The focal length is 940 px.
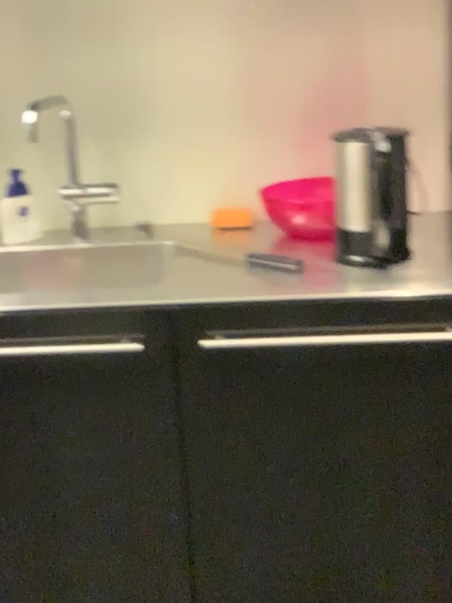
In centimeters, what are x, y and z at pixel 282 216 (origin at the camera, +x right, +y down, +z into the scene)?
(12, -18, 201)

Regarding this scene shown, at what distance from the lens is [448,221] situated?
184 cm

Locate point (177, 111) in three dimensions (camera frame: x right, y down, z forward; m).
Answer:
(-0.11, -0.43, 2.10)

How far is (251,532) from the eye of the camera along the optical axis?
5.62 ft

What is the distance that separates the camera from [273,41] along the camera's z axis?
2034mm

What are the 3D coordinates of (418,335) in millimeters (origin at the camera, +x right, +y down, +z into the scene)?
(317, 55, 1568)

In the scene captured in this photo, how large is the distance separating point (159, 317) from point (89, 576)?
526 millimetres

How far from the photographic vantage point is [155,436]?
167 centimetres

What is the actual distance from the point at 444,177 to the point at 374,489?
68cm

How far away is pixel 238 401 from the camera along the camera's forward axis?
1.63 meters

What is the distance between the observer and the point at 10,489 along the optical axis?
1.73 m

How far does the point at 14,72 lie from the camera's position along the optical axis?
6.88ft

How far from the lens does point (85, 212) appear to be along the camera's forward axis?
2164mm

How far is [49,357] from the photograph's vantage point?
1.64 m

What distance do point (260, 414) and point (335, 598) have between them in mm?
381
